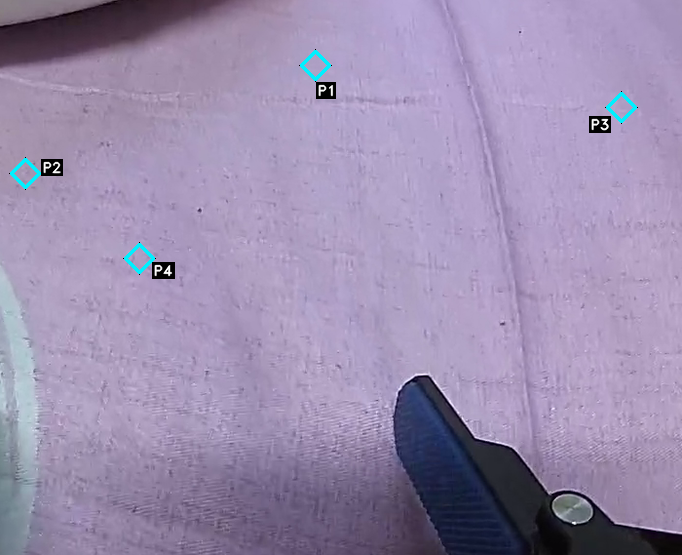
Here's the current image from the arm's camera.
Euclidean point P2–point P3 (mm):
195
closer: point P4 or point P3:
point P4
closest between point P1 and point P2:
point P2
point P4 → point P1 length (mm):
90
